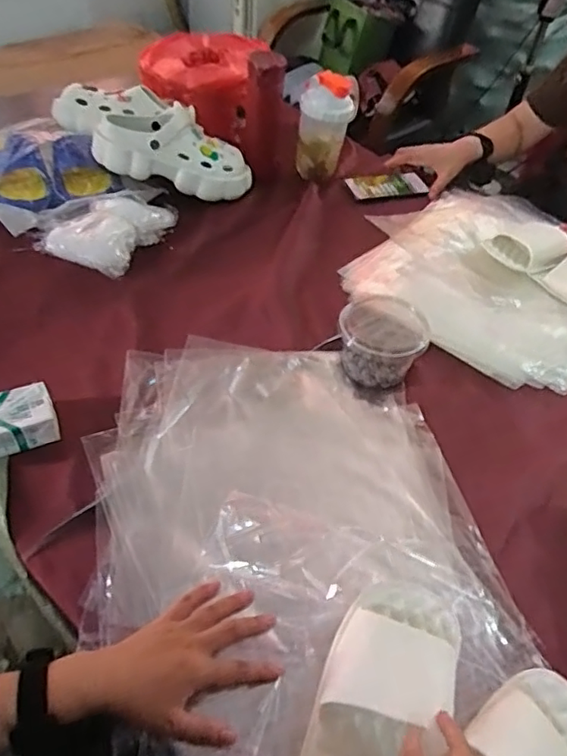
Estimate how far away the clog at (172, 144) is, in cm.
102.1
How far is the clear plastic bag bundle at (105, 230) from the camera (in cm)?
92.4
